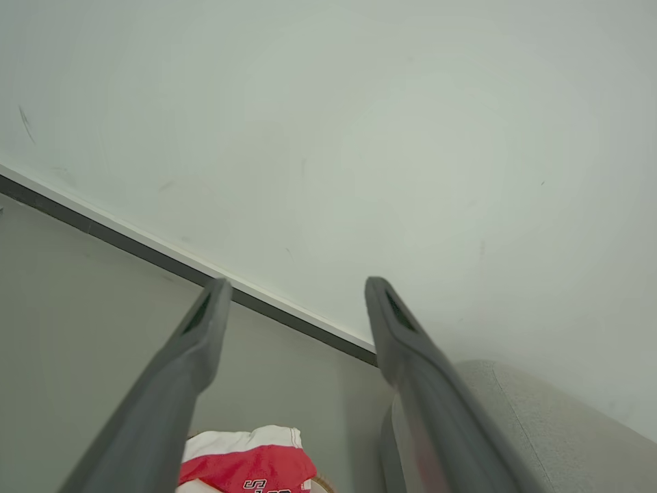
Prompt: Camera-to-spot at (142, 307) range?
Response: 62.6 centimeters, roughly.

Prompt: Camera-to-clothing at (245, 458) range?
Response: 38.6 centimeters, roughly.

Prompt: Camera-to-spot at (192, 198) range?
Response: 64.9 centimeters, roughly.

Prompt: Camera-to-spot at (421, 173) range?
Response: 66.0 centimeters, roughly.

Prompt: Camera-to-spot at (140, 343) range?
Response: 57.3 centimeters, roughly.

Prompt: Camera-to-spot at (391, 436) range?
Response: 66.2 centimeters, roughly.

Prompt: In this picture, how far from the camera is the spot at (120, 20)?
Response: Estimated at 48.2 centimeters.

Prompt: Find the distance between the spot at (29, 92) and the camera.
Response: Its depth is about 51.6 centimeters.

